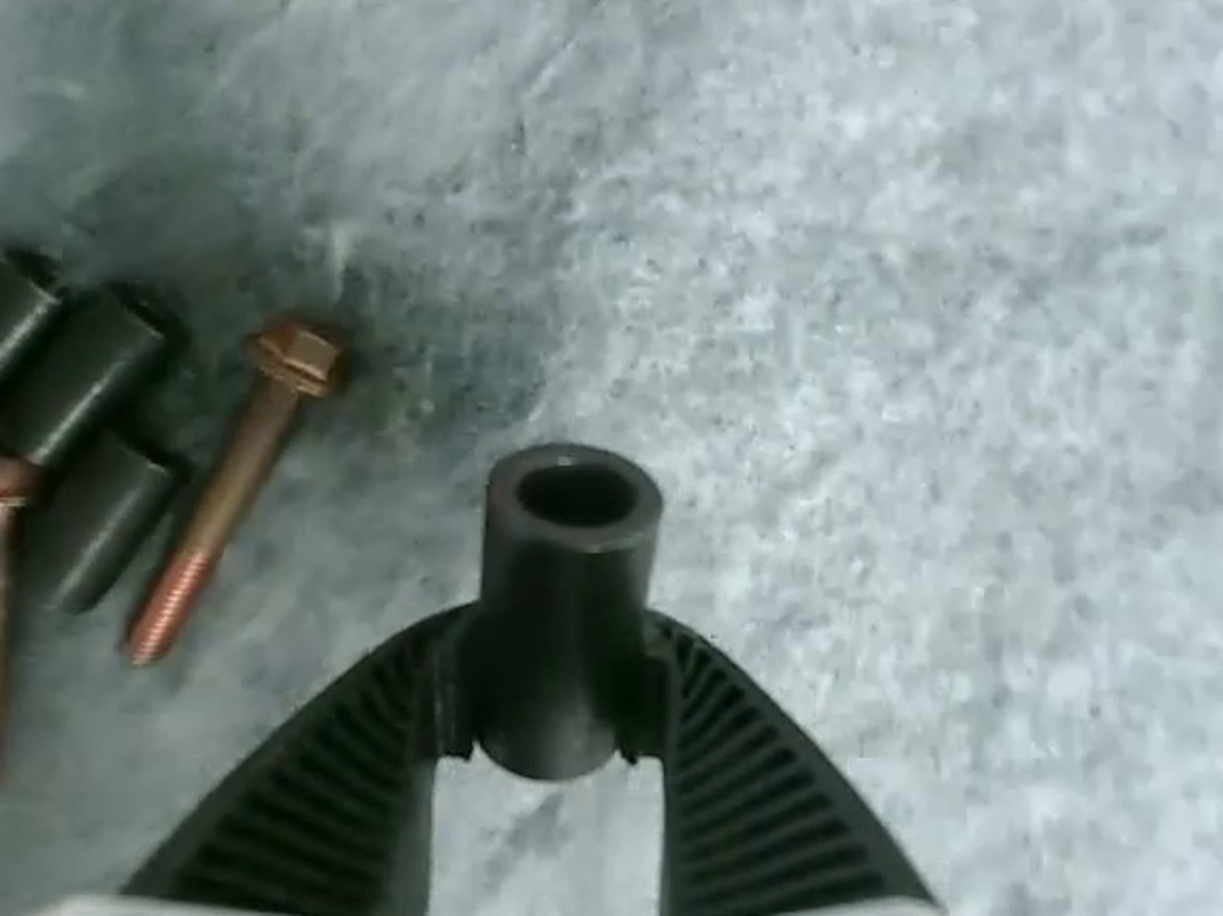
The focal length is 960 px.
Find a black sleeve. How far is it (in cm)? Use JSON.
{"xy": [570, 558], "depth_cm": 10.3}
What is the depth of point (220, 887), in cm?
7.7
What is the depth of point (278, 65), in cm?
18.0
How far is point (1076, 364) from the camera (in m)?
0.173
